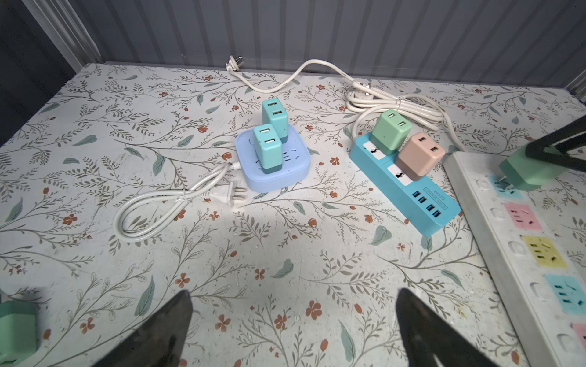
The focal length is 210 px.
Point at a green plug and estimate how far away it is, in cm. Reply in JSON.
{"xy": [391, 130], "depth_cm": 27.6}
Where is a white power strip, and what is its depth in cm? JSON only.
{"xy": [511, 247], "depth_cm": 23.3}
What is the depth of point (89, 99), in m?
0.375
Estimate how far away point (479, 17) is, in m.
0.424
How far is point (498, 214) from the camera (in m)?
0.256
